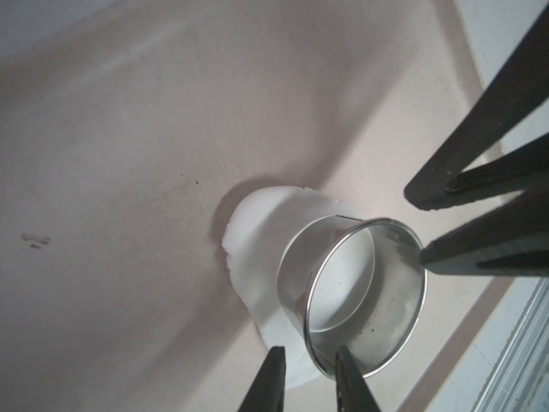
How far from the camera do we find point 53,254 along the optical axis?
0.099 metres

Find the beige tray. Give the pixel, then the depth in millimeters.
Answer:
[91,178], 101 millimeters

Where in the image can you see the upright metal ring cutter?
(390, 314)

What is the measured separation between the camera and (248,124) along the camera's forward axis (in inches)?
4.70

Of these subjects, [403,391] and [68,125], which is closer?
[68,125]

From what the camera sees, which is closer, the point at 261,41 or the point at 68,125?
the point at 68,125

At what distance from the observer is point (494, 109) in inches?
2.65

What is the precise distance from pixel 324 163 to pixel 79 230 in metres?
0.120

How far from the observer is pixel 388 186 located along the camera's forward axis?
0.489 feet

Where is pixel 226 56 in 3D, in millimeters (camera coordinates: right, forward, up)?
(-22, 115, 67)

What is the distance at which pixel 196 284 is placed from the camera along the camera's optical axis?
118 millimetres

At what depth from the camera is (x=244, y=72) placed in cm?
11.8

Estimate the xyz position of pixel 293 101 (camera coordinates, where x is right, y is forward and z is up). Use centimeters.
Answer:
(1.1, 12.6, 5.3)

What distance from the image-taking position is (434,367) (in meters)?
0.175

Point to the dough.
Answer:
(255, 242)

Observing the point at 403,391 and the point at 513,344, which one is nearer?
the point at 403,391

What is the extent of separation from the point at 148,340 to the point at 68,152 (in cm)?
8.5

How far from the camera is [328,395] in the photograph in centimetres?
15.1

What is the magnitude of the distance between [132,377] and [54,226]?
7.4 cm

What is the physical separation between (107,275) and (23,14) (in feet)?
0.316
